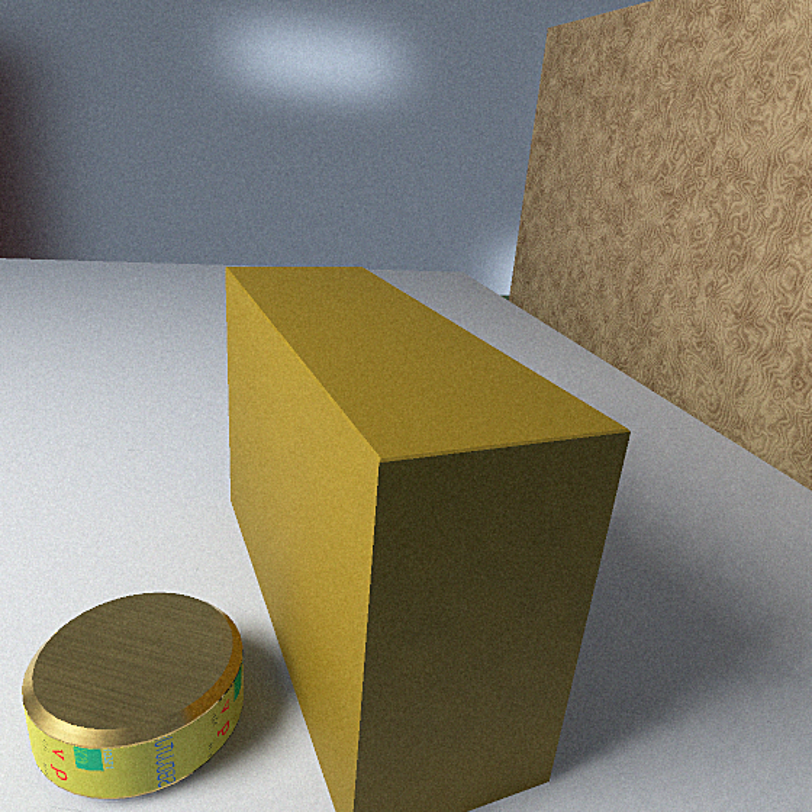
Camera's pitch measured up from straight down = 68°
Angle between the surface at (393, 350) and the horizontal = 0°
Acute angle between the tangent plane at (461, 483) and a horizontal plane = 90°
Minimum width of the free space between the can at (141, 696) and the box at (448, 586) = 2.2cm
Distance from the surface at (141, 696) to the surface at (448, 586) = 13.6cm
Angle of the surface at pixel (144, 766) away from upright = 0°
